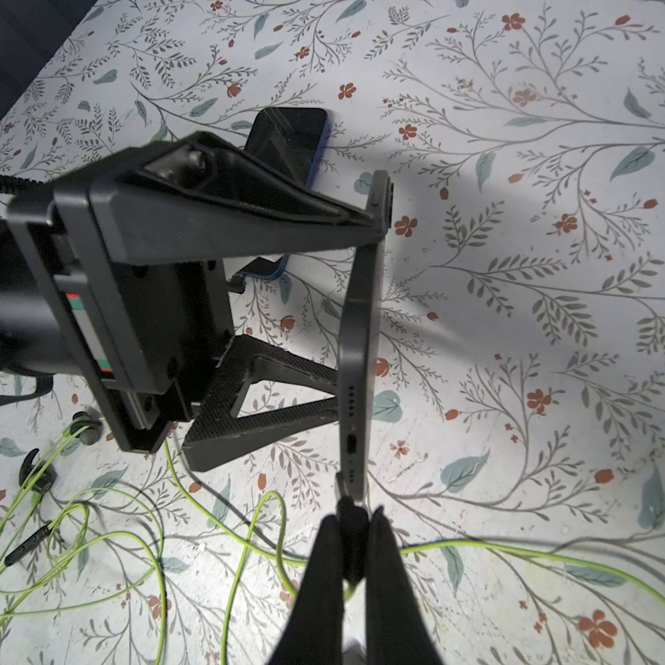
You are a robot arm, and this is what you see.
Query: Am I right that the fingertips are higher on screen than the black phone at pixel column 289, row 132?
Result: no
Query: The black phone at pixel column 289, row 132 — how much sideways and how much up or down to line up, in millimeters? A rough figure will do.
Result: 62 millimeters left, 84 millimeters up
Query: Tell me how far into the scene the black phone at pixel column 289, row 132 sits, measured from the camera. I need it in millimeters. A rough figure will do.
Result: 313 millimeters
